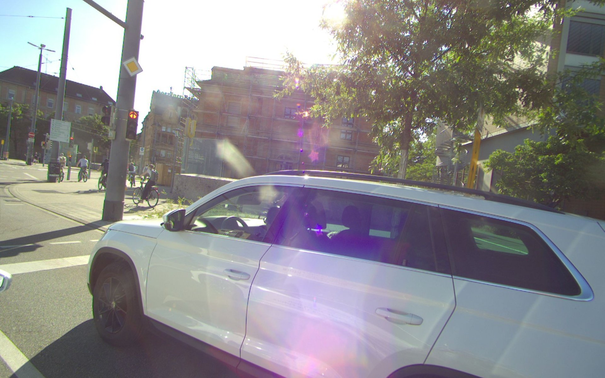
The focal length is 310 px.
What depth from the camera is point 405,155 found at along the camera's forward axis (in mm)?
4741

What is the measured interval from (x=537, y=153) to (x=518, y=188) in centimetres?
245

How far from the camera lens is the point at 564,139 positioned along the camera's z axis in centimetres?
355

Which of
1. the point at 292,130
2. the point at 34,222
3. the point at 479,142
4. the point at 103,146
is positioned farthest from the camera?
the point at 103,146

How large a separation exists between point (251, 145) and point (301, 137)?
5.73 m

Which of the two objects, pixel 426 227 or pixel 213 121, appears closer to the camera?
pixel 426 227

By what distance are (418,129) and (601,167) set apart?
60.0 feet

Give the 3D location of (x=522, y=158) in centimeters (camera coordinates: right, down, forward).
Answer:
(1381, -237, 1966)

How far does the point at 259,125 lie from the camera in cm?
3334

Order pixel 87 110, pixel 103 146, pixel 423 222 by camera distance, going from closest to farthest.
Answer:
pixel 423 222 < pixel 103 146 < pixel 87 110

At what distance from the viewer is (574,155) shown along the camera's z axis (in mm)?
16884

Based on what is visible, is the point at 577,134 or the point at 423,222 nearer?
the point at 423,222

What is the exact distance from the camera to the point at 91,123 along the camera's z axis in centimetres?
6891

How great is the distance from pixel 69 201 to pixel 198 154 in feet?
42.1

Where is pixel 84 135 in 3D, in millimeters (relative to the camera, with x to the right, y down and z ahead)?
(-47822, -12925, 67828)

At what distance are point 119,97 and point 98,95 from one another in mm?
87927

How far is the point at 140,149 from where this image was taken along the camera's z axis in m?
39.3

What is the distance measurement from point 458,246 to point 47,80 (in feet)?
319

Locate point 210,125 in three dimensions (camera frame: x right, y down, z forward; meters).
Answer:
(-9.99, -7.41, 33.45)

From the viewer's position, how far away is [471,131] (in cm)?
467

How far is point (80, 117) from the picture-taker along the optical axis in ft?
248

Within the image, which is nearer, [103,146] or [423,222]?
[423,222]

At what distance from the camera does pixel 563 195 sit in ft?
59.9
